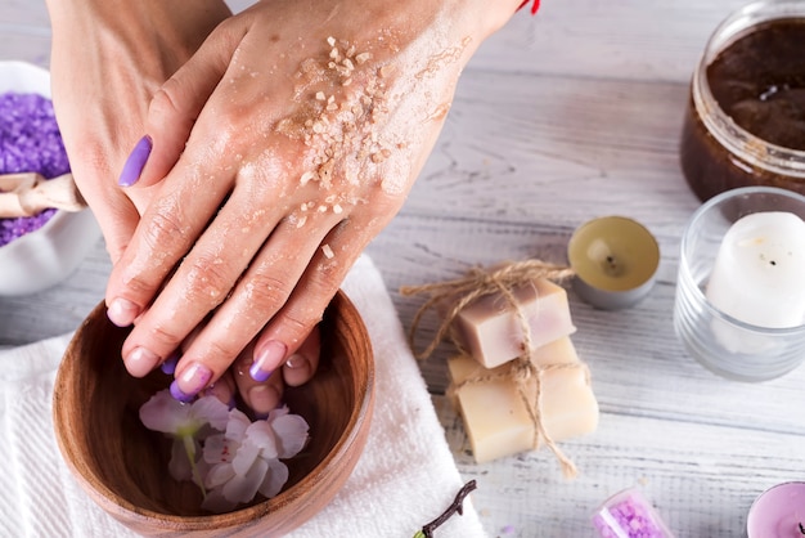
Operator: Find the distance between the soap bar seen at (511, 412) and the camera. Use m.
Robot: From the viewpoint of this photo, the soap bar seen at (511, 412) is 0.674 m away.
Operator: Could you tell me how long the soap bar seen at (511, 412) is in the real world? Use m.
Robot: In the real world, the longest dimension of the soap bar seen at (511, 412) is about 0.062 m.
